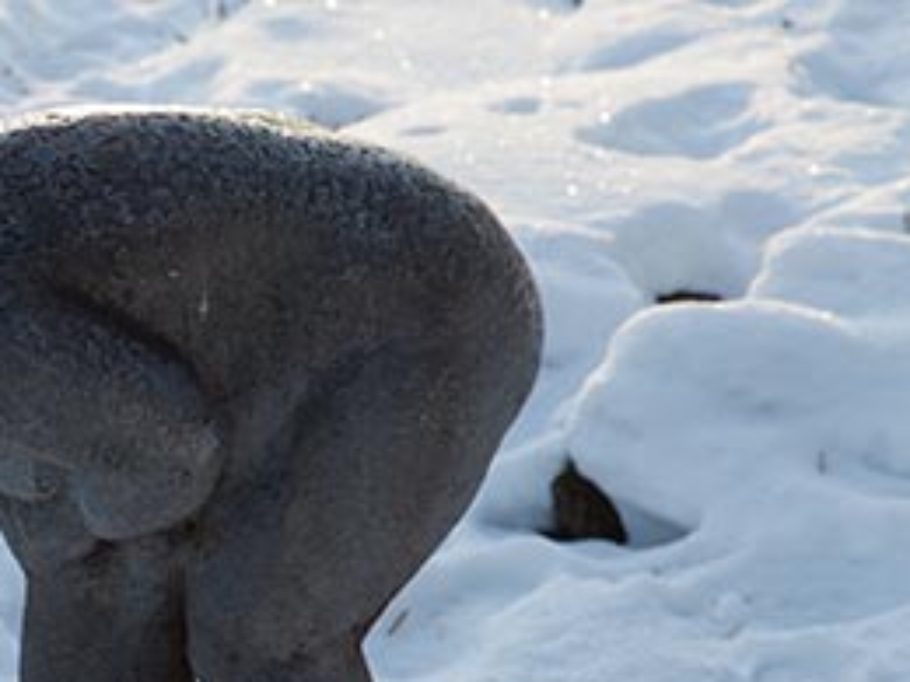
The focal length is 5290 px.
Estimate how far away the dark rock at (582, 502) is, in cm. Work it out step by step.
Edge pixels: (571, 459), (571, 542)
Physical span ≈ 14.8 cm
Span in pixels = 542 - 459 = 83 px
Depth = focal length · physical span / span in pixels = 5290 · 14.8 / 83 = 943.3 cm
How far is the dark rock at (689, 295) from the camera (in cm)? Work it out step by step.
Edge pixels: (654, 296), (723, 295)
Physical span ≈ 14.0 cm
Span in pixels = √((723 - 654)² + (296 - 295)²) = 69 px
Depth = focal length · physical span / span in pixels = 5290 · 14.0 / 69 = 1073.3 cm
